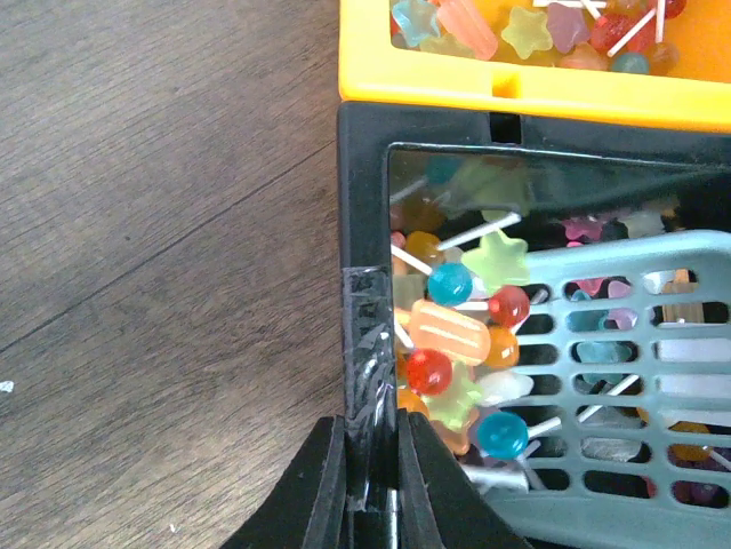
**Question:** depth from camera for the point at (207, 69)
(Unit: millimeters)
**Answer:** Around 166 millimeters.

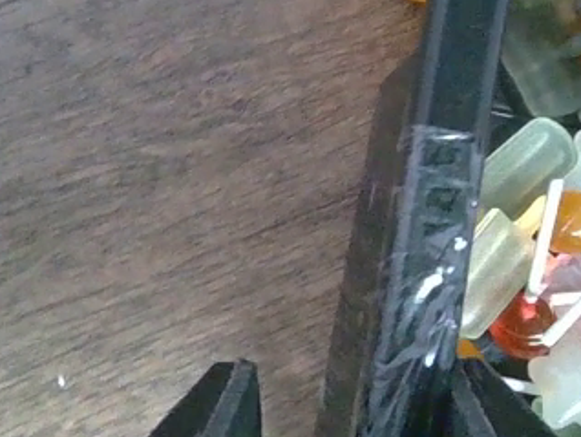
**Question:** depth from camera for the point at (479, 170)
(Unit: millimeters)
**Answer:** Around 84 millimeters.

